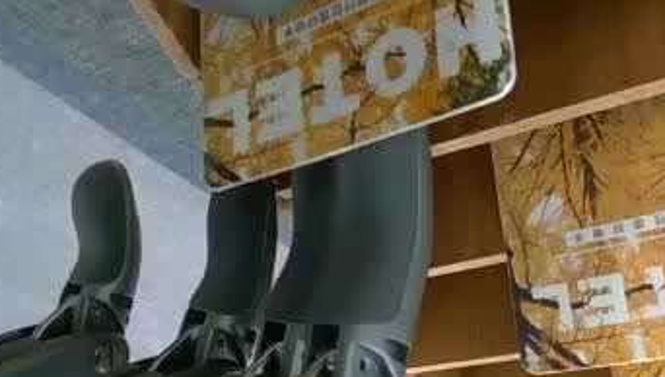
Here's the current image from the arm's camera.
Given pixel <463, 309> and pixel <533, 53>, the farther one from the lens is pixel <463, 309>.
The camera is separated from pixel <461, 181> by 6.1 in.
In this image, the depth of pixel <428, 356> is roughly 6.6 in.
